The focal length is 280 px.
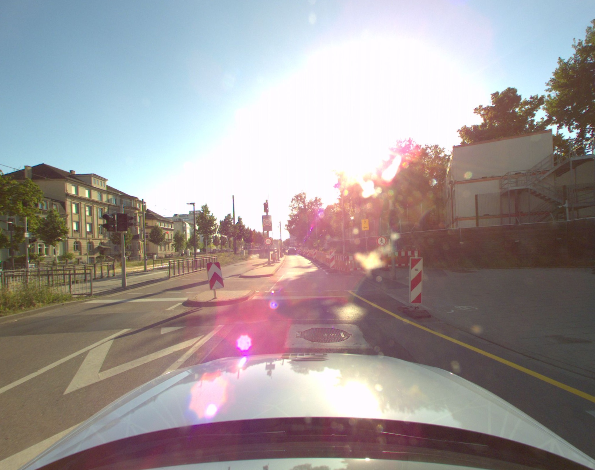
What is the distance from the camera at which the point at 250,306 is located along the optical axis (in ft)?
24.0

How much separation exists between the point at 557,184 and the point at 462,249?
10.5 metres

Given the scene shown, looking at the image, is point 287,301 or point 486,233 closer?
point 287,301

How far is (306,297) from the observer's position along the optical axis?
28.4 feet

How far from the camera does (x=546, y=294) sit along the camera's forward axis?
7300mm

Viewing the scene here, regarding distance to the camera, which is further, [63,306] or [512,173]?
[512,173]

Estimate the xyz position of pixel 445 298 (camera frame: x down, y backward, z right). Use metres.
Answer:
(1.74, -7.69, 4.08)

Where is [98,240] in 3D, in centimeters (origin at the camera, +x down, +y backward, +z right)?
(125, -6189, -4334)

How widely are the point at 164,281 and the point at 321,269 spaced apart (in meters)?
9.86

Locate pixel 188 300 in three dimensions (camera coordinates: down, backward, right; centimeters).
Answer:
(197, -856, -333)

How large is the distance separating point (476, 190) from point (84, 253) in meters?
67.6

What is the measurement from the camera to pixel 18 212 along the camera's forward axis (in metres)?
37.2

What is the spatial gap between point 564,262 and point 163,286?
17.9 metres

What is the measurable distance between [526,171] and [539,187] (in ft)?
4.47

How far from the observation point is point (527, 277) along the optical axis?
10.1 m

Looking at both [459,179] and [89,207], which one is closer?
[459,179]

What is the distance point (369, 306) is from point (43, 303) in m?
9.26

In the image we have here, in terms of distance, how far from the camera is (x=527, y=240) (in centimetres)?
1411

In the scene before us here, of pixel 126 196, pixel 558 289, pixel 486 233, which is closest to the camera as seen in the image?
pixel 558 289

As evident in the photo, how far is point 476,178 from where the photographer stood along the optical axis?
21417mm

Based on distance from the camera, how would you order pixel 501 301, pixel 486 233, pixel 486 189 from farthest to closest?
pixel 486 189 > pixel 486 233 > pixel 501 301

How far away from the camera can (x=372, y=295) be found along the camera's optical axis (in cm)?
875

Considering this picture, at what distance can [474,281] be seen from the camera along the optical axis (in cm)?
1014
